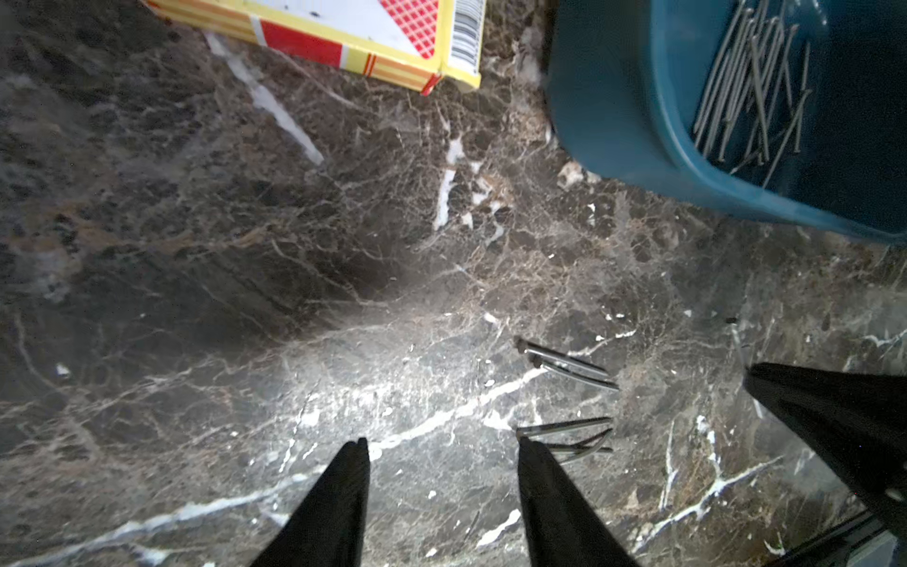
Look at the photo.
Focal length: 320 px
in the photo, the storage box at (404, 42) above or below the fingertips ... above
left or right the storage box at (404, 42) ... left
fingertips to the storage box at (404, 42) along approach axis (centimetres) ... 7.0
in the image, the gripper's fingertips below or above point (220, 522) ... above
